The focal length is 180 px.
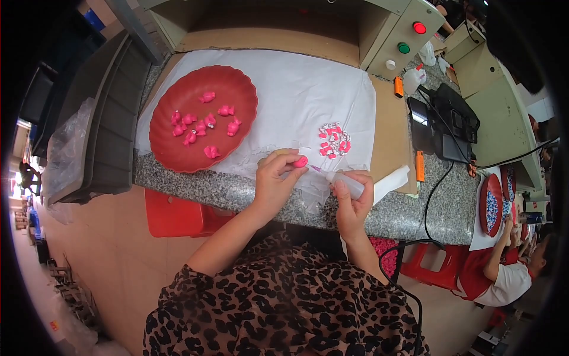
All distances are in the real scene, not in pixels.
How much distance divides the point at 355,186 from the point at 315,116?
180mm

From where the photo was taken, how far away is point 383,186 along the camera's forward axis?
35.5 centimetres

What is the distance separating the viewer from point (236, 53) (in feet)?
1.172

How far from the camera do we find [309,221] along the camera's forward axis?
0.354 meters

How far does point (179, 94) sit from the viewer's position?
33.6 centimetres

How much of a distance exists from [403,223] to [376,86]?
348 mm

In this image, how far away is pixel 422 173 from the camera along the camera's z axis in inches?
14.19

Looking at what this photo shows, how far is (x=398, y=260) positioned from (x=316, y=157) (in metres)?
1.106

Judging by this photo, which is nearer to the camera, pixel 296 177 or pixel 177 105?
pixel 296 177

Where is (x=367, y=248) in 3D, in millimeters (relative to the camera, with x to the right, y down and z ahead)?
(150, 104, 310)

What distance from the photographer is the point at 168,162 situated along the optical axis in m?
0.318

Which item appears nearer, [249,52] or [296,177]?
[296,177]

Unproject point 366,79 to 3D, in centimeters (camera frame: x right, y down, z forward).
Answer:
(20.0, -28.9, 36.3)

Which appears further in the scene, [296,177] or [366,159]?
[366,159]

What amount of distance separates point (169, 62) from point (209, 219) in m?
0.586

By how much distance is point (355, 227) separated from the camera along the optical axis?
280mm

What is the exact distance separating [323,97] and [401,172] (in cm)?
24.0

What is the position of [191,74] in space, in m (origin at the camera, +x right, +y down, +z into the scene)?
(-0.232, -0.285, 0.322)

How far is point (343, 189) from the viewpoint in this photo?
264 mm

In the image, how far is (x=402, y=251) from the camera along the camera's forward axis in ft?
3.369

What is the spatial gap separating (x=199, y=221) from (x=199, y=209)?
0.156 feet
